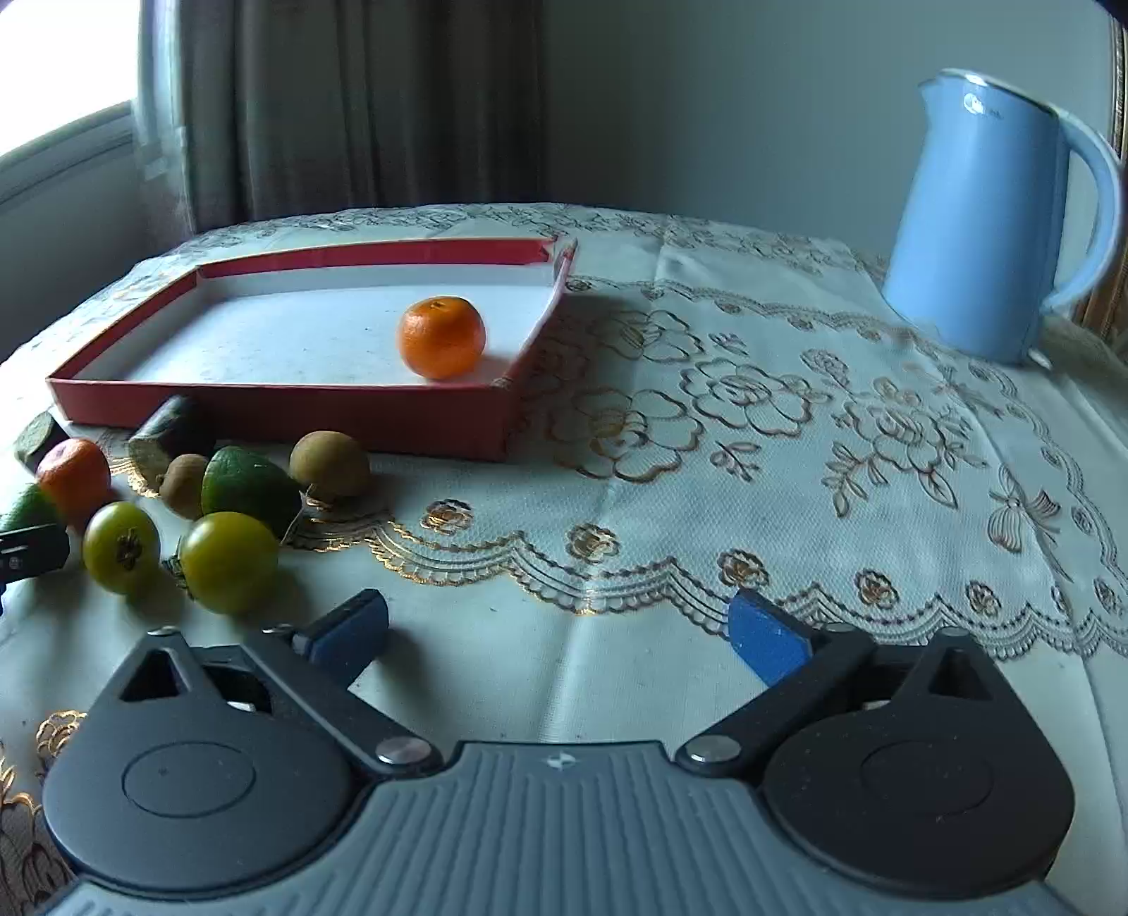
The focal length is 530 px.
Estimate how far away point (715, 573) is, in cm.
16.7
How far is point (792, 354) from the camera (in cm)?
28.7
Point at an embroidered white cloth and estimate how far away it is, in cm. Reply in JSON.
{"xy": [730, 418], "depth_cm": 23.4}
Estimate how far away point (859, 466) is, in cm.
21.0
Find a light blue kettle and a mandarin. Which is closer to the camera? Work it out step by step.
Light blue kettle: at (973, 262), depth ~ 28.8 cm
Mandarin: at (440, 335), depth ~ 23.4 cm
Compare the depths: 23.4 < 28.8
Answer: mandarin
